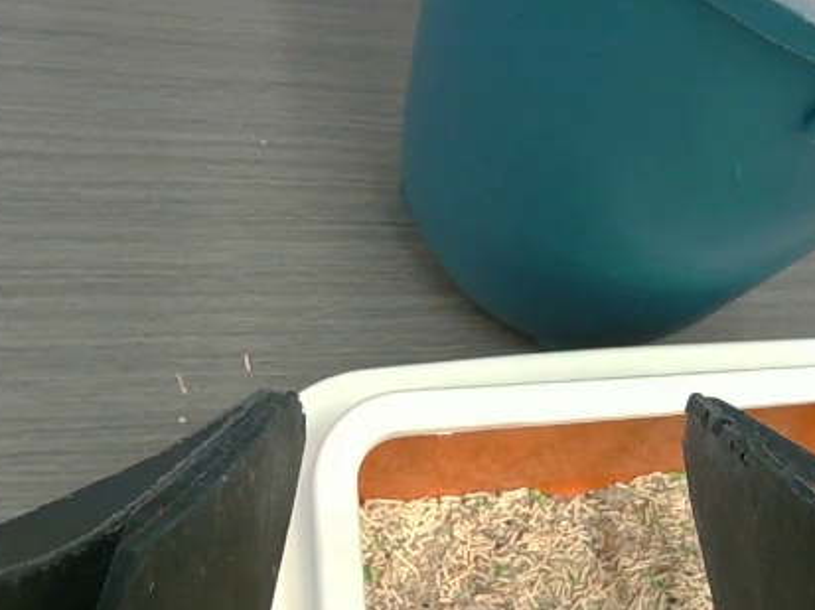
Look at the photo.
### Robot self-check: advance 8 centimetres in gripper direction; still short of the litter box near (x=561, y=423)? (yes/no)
No.

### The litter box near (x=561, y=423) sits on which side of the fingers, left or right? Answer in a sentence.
From the hand's current position, the litter box near (x=561, y=423) is to the right.

